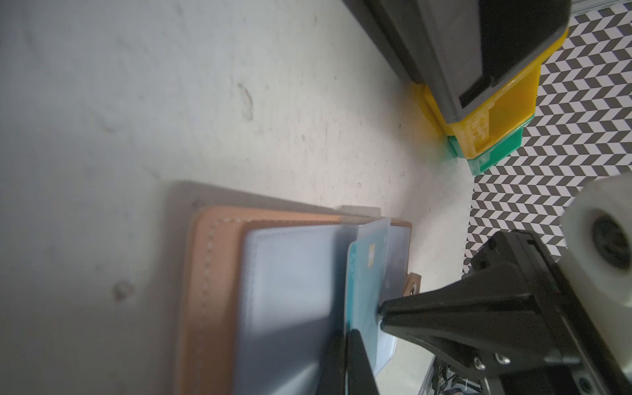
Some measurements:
<question>If you measured straight from the spot at pixel (448, 101) to the spot at pixel (131, 343) with a ruler, what would you get?
(1) 15.9 cm
(2) 26.9 cm</question>
<answer>1</answer>
<question>How far are the spot at pixel (157, 183) and the spot at pixel (434, 335) from each other?
(1) 7.8 cm
(2) 13.9 cm
(3) 44.4 cm
(4) 24.8 cm</question>
<answer>2</answer>
<question>What distance is the spot at pixel (157, 183) from the camera at?
(1) 6.8 cm
(2) 4.4 cm
(3) 2.9 cm</question>
<answer>2</answer>
<question>Let me know the depth of the spot at pixel (448, 101).
(1) 12.7 cm
(2) 20.9 cm
(3) 7.7 cm</question>
<answer>1</answer>
